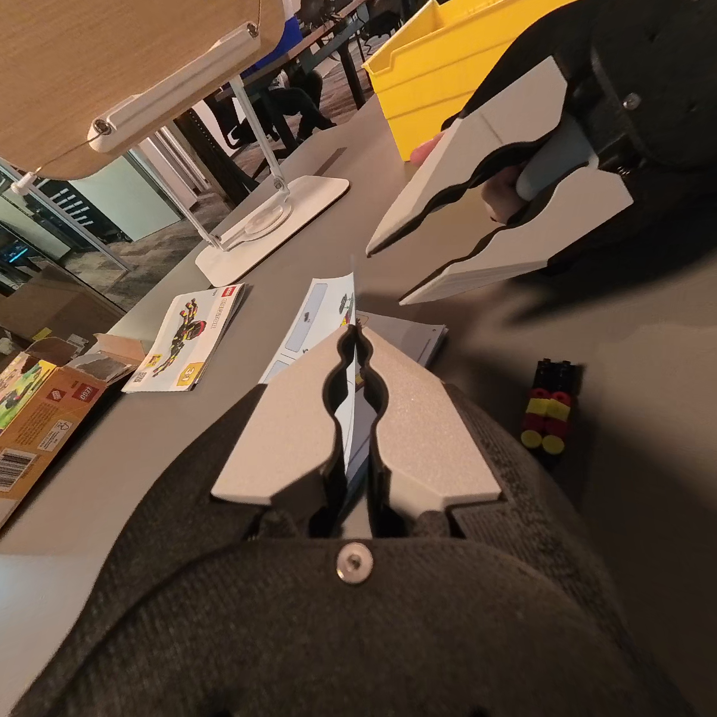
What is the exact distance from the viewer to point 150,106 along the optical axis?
0.284 meters

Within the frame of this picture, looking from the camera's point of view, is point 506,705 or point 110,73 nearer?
point 506,705

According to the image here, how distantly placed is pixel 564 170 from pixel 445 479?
0.539 feet

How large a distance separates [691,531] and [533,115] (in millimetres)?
167

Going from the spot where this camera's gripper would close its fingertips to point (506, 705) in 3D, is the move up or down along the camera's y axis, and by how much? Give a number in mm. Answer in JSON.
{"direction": "down", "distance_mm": 58}

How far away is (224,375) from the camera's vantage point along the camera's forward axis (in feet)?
0.871

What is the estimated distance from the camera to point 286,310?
11.35 inches

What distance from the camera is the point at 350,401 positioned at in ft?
0.621

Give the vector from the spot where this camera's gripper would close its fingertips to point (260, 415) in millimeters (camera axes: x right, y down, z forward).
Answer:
(-28, 31, -68)

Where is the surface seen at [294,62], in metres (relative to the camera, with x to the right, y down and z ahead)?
(-0.383, -1.782, 1.811)

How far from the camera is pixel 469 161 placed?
0.412 feet

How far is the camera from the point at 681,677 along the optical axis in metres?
0.089

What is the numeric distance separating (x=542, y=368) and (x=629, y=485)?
5.7cm

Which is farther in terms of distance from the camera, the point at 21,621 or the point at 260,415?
the point at 21,621

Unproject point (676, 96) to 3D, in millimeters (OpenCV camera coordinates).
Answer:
(124, -102, 117)

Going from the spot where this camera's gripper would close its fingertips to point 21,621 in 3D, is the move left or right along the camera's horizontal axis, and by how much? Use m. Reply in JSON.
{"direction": "left", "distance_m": 0.219}

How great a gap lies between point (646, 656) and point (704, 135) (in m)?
0.188

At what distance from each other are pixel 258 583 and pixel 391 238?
0.129m

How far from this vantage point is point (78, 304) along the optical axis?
2.097 metres

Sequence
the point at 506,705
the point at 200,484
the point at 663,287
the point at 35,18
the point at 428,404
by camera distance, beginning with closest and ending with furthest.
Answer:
the point at 506,705
the point at 200,484
the point at 428,404
the point at 663,287
the point at 35,18

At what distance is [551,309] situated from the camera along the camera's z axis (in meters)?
0.178

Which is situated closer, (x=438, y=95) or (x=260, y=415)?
(x=260, y=415)

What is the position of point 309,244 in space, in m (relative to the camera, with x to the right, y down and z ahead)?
(-0.057, -0.133, 0.352)

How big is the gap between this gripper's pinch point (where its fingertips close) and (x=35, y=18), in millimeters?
389

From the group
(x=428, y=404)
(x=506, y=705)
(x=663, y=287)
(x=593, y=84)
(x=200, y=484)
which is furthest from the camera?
(x=663, y=287)

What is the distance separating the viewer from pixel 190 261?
1.574ft
